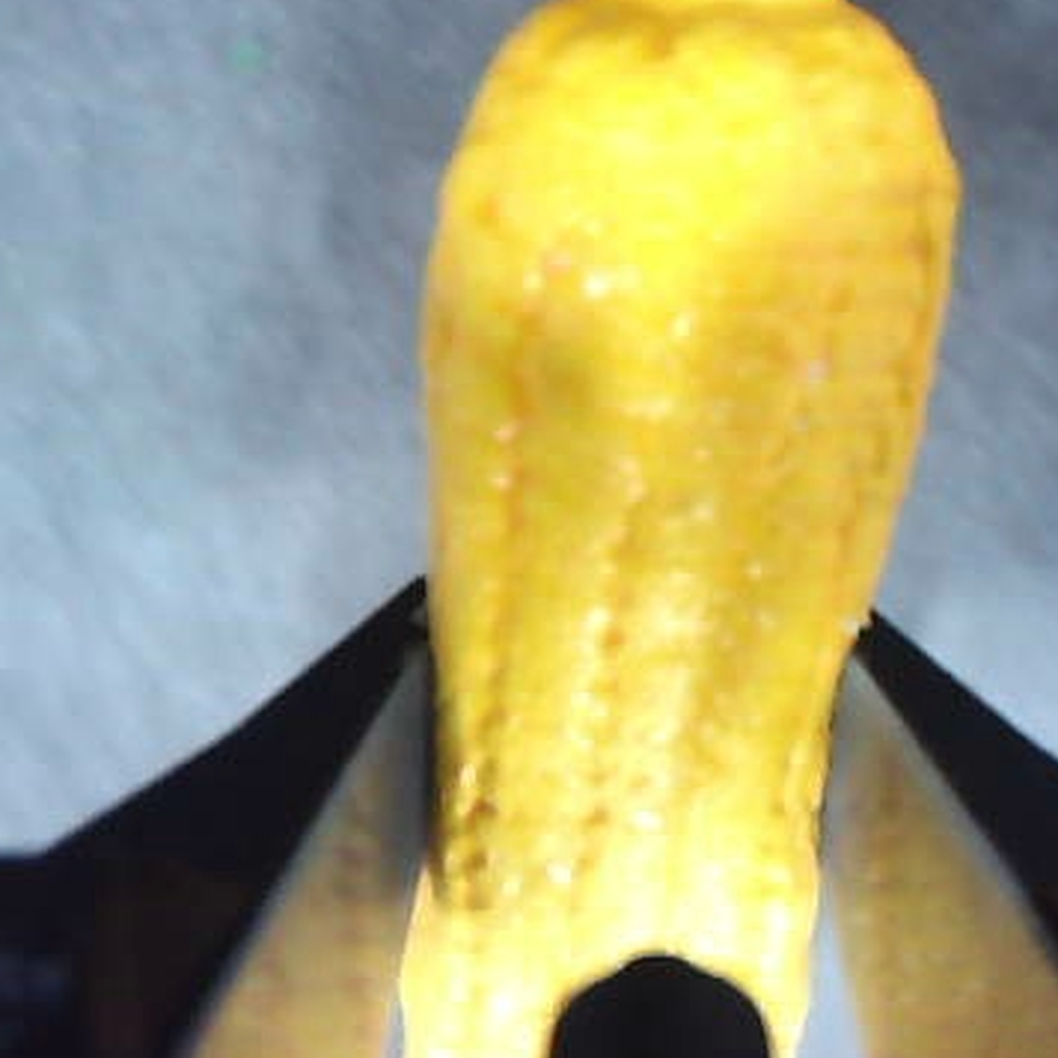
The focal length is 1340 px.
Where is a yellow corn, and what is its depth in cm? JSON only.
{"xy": [687, 277], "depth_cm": 9.2}
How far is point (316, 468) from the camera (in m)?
0.146
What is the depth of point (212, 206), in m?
0.139
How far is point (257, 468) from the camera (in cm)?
14.7
